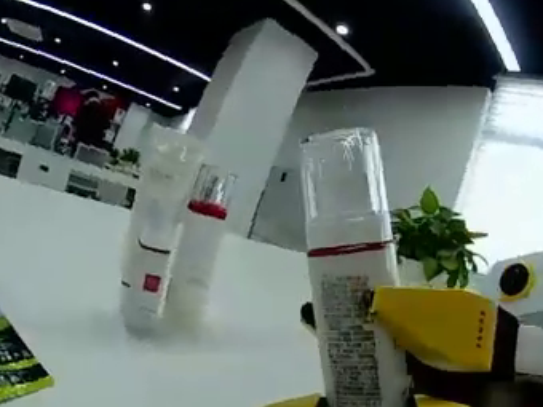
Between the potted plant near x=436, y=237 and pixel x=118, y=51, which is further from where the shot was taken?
Pixel x=118, y=51, it's more distant.
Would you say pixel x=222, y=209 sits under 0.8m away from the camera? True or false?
true
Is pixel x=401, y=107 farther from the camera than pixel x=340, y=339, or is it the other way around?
pixel x=401, y=107
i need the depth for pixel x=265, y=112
2.964m or so.
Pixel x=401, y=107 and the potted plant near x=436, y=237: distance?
Roughly 2.394m in a straight line.
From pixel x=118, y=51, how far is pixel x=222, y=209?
5.905m
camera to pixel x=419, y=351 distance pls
Estimated at 0.093m.
